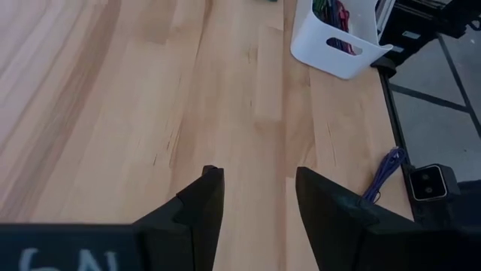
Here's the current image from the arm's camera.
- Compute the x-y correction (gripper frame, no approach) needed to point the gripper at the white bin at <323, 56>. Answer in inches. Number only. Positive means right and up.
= (4.8, 1.8)
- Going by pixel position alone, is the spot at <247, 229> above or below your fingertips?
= below
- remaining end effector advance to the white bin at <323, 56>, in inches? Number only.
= 12.8
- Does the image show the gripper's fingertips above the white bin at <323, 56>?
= no
